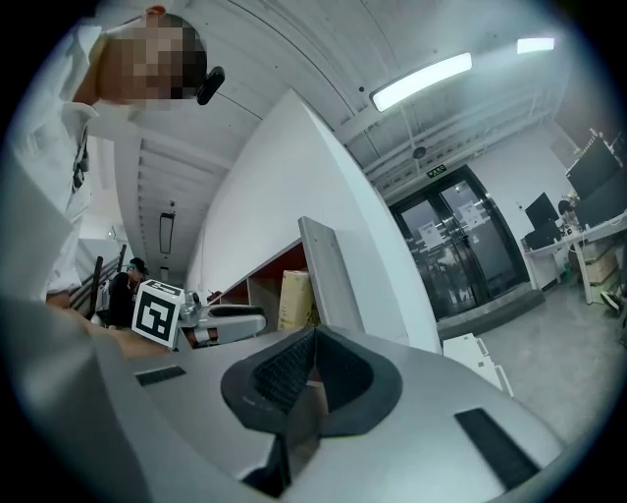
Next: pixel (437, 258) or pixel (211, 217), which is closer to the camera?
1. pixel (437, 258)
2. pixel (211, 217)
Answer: 2. pixel (211, 217)
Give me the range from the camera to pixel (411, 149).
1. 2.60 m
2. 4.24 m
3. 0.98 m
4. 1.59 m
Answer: 4. 1.59 m
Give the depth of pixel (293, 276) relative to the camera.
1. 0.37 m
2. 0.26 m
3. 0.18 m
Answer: 2. 0.26 m
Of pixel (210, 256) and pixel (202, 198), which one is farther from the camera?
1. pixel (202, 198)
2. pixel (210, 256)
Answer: 1. pixel (202, 198)
